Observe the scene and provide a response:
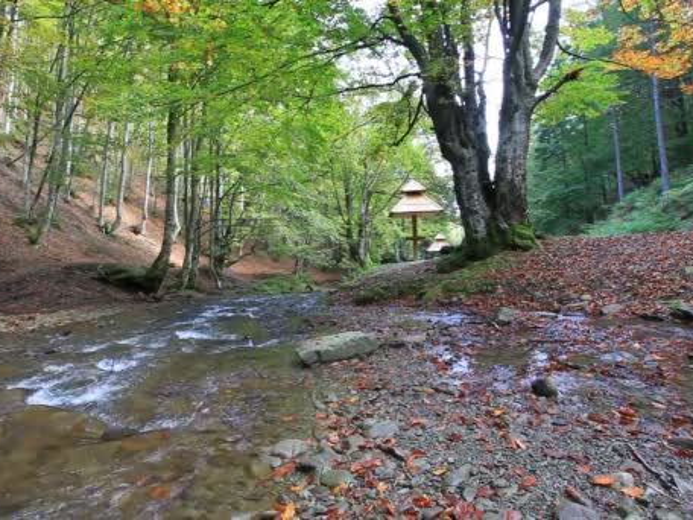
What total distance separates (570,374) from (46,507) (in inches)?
154

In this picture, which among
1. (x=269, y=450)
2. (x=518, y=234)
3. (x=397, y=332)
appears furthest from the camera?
(x=518, y=234)

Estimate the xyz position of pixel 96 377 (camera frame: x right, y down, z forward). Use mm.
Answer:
(-2779, 1307, 4631)

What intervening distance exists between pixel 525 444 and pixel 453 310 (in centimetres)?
458

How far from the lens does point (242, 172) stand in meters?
13.8

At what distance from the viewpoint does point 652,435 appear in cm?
275

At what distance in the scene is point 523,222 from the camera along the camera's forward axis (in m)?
9.93

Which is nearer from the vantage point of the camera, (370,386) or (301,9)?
(370,386)

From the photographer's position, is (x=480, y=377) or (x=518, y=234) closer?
(x=480, y=377)

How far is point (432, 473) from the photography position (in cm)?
255

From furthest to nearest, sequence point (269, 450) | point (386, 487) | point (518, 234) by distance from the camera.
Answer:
point (518, 234) → point (269, 450) → point (386, 487)

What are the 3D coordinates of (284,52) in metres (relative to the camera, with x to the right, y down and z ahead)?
(-1.11, -3.70, 7.69)

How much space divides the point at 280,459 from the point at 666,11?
17.3 metres

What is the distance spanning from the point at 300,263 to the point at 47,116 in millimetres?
14127

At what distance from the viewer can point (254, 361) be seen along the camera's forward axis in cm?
520

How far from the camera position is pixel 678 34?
14337mm

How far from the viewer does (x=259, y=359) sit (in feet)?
17.3

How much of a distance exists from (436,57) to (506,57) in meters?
1.54

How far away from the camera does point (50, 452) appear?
2.95 meters

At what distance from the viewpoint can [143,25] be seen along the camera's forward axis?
23.2ft

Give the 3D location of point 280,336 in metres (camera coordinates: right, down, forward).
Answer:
(-1.03, 1.18, 6.61)

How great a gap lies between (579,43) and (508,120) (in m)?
4.17

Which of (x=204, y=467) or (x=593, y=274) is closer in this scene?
(x=204, y=467)
